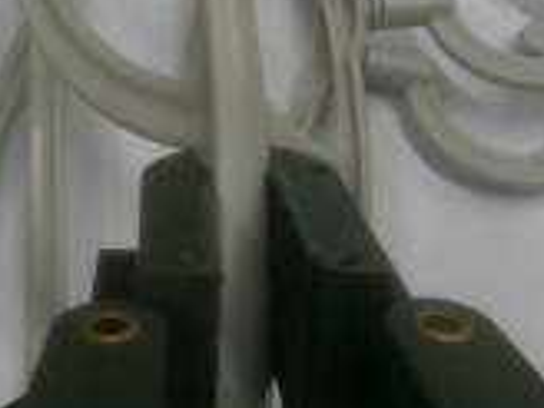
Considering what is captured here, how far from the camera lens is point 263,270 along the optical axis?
0.274 feet

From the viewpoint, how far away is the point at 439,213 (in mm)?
228

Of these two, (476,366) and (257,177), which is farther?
(257,177)

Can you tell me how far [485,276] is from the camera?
0.726ft

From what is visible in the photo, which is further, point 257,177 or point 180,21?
point 180,21

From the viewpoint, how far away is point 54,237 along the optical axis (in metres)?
0.208

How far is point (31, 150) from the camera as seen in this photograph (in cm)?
21.8

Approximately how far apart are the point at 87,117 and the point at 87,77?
133 millimetres

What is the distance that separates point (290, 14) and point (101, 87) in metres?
0.165

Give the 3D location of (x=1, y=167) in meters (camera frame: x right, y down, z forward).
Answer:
(-0.084, -0.011, 0.215)

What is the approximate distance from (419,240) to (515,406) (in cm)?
16.6

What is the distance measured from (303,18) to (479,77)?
0.062m

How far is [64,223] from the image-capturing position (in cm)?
21.0

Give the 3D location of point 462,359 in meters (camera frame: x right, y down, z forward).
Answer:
(0.016, 0.013, 0.065)

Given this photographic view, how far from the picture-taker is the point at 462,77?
250 mm

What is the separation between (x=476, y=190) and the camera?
9.16 inches

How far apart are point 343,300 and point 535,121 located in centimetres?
19.4

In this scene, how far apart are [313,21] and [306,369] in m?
0.196

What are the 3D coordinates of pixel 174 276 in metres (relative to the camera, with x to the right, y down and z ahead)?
(-0.009, 0.007, 0.067)

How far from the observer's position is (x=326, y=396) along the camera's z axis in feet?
0.247

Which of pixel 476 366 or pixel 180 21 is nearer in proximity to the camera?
pixel 476 366

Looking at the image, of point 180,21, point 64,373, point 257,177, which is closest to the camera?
point 64,373

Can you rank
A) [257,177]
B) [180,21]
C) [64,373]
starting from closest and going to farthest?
[64,373], [257,177], [180,21]
